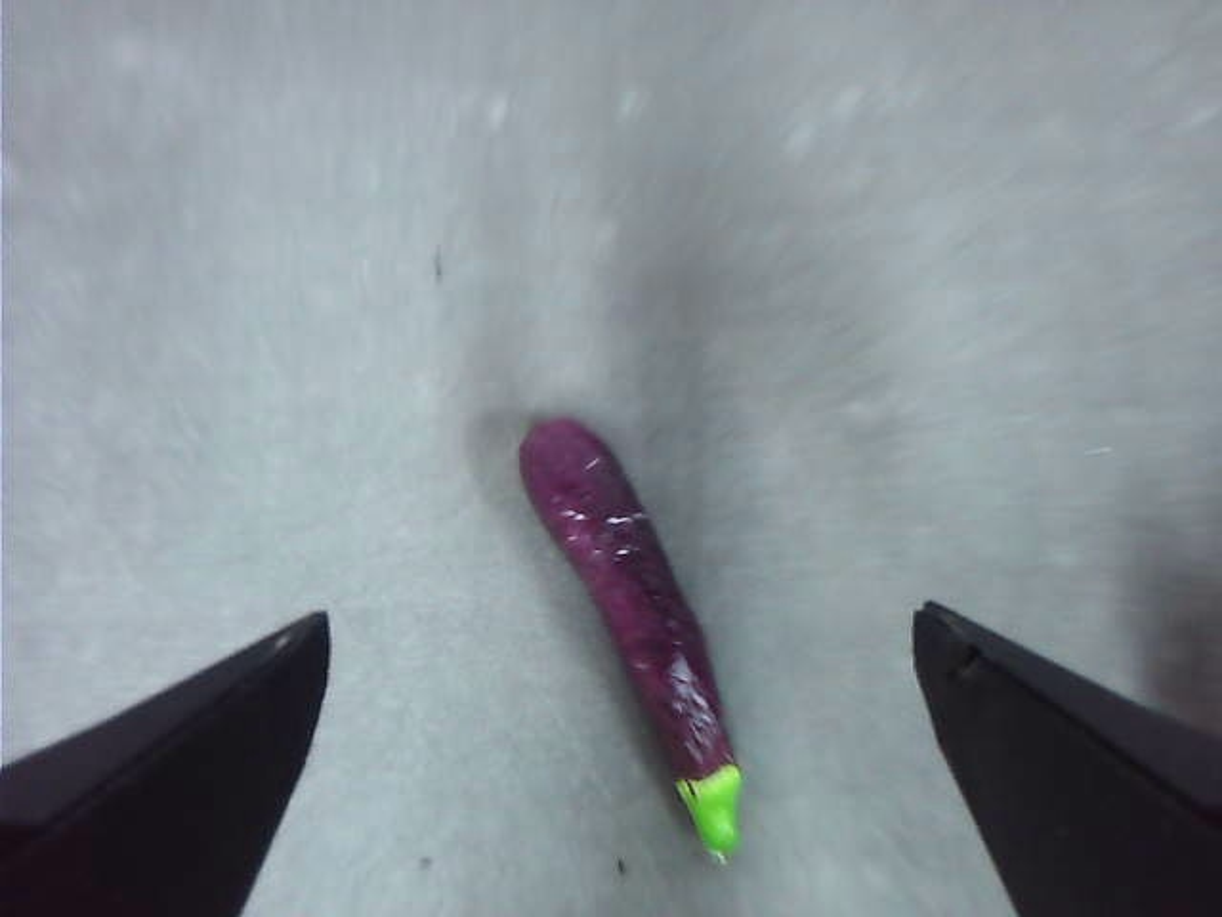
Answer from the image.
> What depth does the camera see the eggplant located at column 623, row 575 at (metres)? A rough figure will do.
0.32 m
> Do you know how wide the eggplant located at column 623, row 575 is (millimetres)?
31 mm
